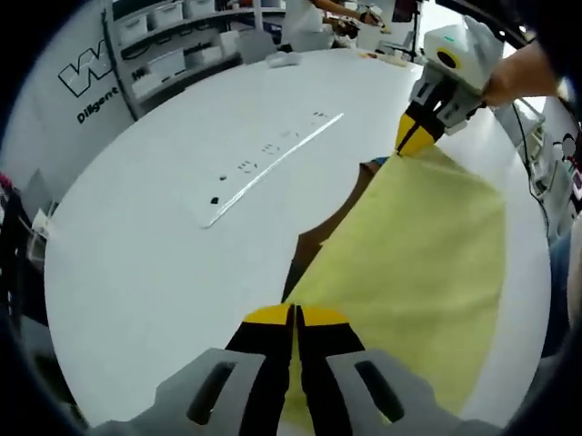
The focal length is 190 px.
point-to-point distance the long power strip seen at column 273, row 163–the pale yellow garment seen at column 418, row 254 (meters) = 0.187
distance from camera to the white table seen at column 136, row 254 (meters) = 0.163
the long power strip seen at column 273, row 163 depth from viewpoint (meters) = 0.226
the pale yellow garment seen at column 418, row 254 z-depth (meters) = 0.145
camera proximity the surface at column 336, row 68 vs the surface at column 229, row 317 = surface at column 229, row 317
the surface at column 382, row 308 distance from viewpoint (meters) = 0.122
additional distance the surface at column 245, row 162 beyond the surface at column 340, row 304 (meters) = 0.108
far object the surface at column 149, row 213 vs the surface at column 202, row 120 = surface at column 202, row 120
